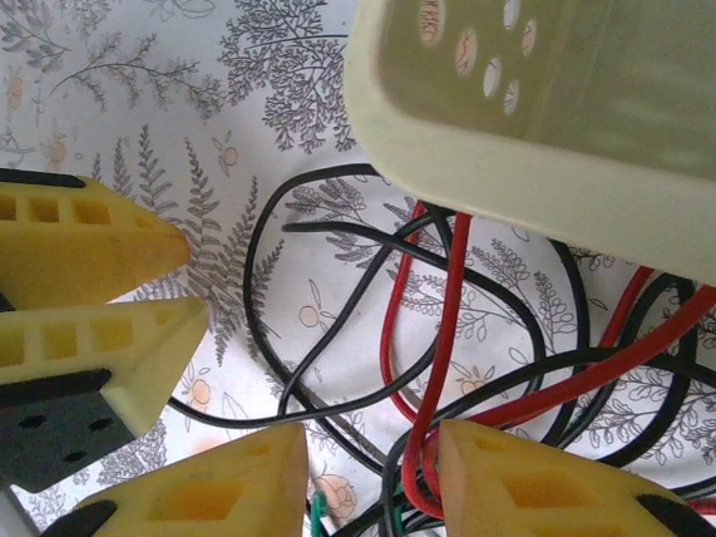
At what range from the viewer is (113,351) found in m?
0.125

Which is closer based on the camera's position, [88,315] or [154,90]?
[88,315]

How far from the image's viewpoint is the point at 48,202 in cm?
15.0

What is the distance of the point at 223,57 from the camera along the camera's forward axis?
0.199 metres

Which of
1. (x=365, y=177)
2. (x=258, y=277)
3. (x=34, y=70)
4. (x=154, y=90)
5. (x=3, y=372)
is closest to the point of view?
(x=3, y=372)

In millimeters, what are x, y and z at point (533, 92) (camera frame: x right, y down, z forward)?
(48, -48, 130)

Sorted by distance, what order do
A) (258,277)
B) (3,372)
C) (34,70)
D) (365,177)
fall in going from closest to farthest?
(3,372) → (365,177) → (258,277) → (34,70)

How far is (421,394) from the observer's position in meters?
0.160

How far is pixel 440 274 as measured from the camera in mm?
155

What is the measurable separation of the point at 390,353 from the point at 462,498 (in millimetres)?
91

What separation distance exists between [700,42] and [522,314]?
0.081m

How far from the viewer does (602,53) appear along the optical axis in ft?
0.415

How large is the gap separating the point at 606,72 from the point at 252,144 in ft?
0.413

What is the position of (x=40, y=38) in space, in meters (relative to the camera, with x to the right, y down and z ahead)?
(-0.173, -0.126, 0.265)

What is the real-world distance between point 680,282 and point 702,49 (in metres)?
0.058

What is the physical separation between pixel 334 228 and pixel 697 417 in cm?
11.9

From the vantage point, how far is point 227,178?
0.654ft

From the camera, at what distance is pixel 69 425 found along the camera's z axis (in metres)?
0.122

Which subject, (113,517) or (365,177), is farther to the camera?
(365,177)

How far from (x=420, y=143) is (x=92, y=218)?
5.24 inches

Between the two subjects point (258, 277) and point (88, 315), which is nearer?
point (88, 315)

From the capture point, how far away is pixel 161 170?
21.9 centimetres

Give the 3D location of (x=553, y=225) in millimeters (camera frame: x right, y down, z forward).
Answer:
(24, -5, 60)
